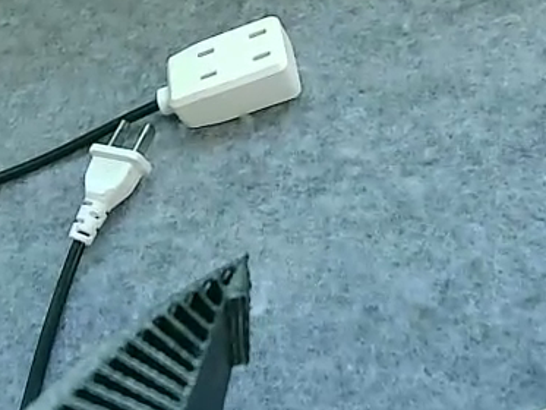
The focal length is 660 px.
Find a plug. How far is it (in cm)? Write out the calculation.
Location: (239, 72)
Edges: (156, 100), (293, 52)
Apparent size = √((293 − 156)² + (100 − 52)²) = 145 px
Actual size ≈ 5.6 cm
Depth = focal length × actual size / apparent size = 660 × 5.6 / 145 = 25.5 cm
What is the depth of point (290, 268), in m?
0.22
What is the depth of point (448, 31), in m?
0.25
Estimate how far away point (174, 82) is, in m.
0.25
